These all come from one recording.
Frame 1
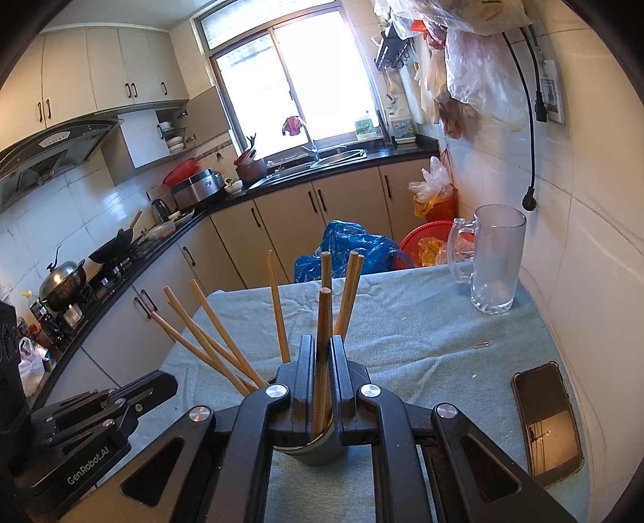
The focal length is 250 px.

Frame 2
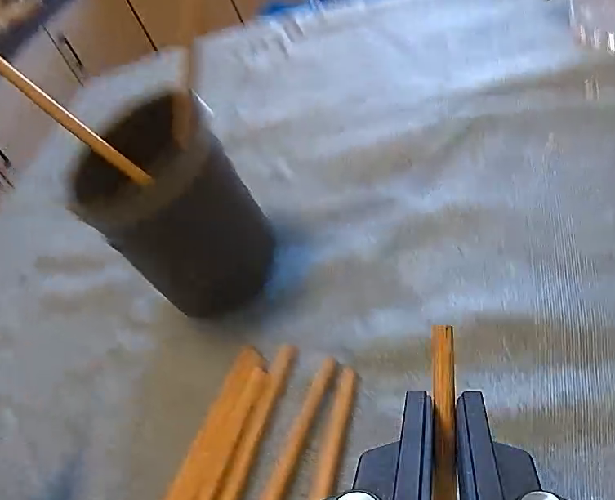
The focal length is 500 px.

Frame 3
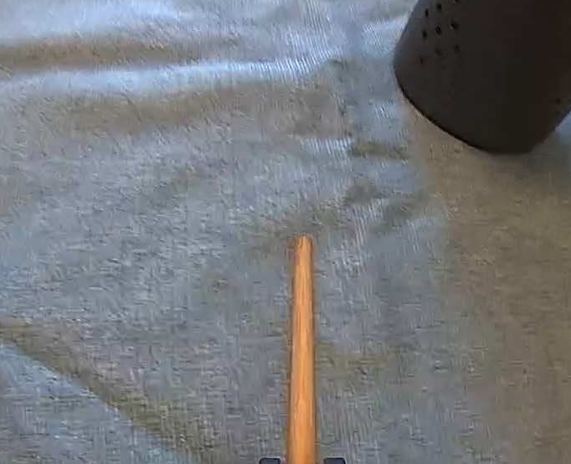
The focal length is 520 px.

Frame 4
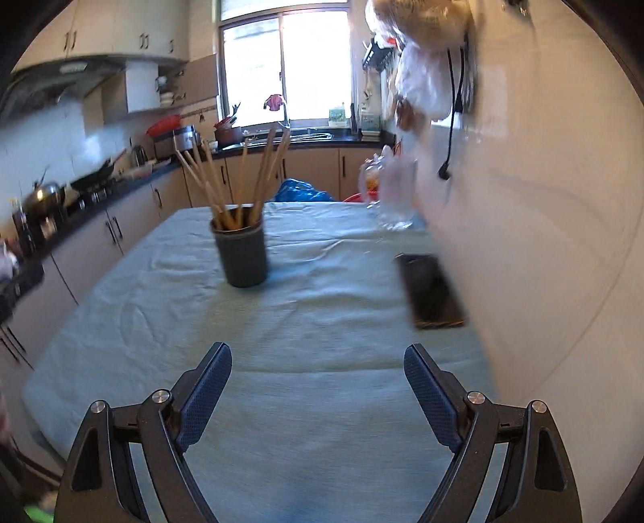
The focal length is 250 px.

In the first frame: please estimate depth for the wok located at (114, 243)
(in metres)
0.95

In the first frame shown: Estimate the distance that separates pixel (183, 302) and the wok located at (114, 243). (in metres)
0.51

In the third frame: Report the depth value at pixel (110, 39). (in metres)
0.19

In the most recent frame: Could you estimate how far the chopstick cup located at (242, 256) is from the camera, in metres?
0.33

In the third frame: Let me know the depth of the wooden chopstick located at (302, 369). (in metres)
0.13

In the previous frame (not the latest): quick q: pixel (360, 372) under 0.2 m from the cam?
Yes

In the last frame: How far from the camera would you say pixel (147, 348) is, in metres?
0.27

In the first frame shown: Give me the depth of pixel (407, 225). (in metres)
1.31

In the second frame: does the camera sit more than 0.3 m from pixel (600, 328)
No

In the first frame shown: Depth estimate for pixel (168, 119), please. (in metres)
1.49

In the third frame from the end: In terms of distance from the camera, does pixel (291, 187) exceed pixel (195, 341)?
Yes

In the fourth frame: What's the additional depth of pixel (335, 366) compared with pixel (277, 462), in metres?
0.08

